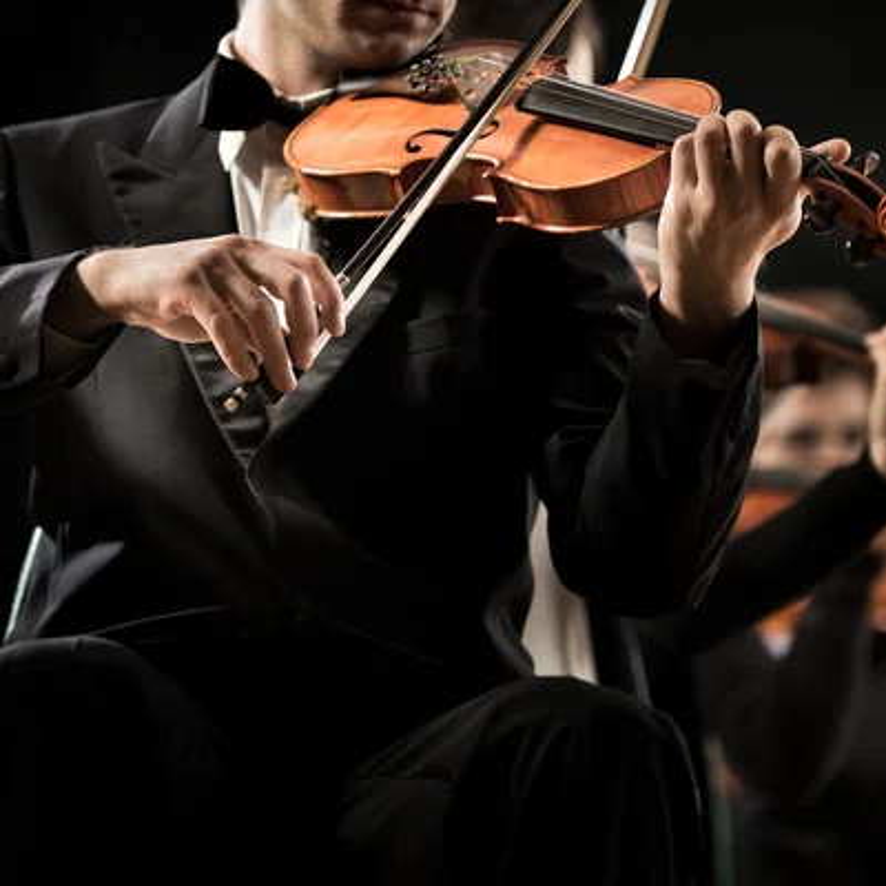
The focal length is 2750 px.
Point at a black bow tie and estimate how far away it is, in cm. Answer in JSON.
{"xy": [242, 98], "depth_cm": 215.2}
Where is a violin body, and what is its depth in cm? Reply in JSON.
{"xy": [559, 151], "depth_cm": 204.2}
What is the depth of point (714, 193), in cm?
190.8
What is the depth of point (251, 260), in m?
1.839
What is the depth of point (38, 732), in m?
1.809
